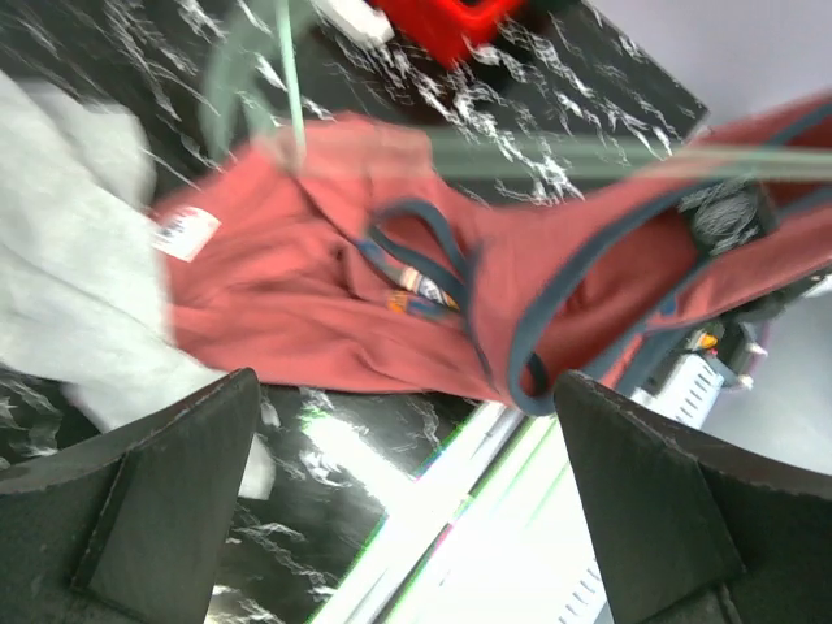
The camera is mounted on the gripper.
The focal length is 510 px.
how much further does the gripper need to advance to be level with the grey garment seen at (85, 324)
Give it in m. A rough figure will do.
Roughly 0.12 m ahead of the tips.

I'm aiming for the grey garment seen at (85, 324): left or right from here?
The grey garment seen at (85, 324)? left.

